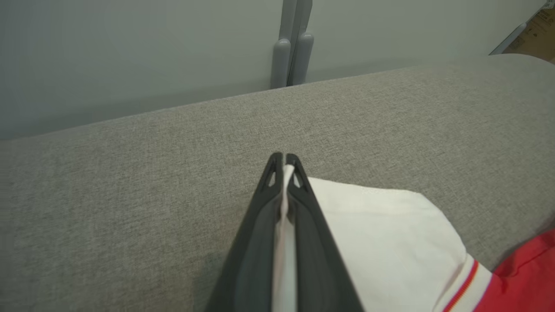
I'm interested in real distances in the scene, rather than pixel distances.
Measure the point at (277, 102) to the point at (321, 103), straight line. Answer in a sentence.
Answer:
The distance is about 4.4 centimeters.
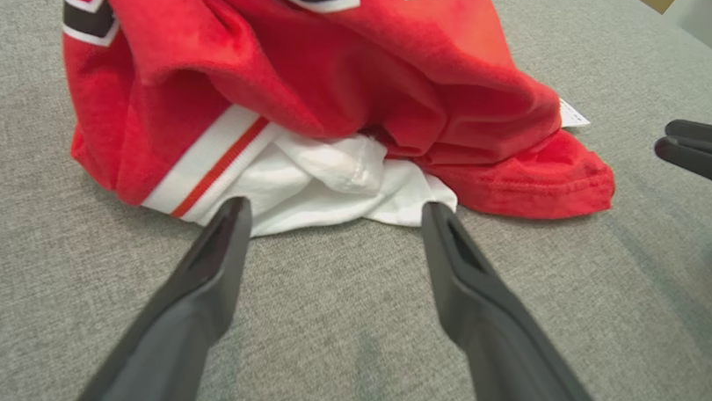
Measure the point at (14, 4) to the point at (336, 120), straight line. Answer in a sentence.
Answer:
The distance is about 18.2 centimeters.
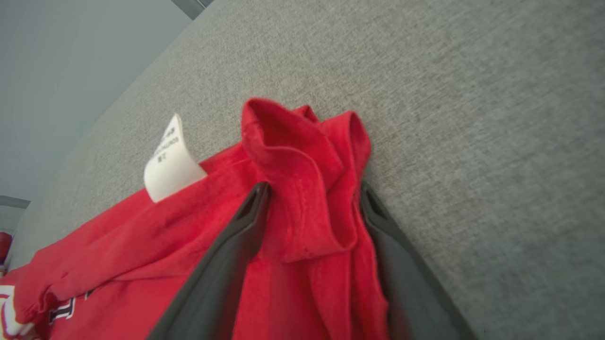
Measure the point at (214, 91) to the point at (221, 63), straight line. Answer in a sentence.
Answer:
The distance is about 2.4 centimeters.
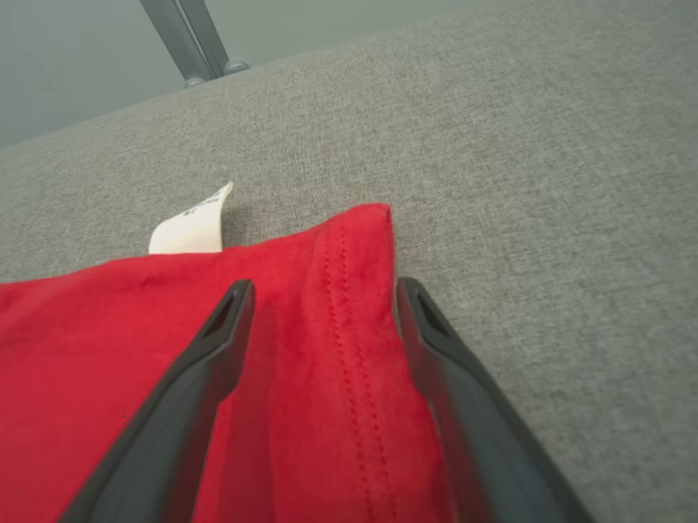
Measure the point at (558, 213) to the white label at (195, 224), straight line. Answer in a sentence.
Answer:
The distance is about 12.2 centimeters.
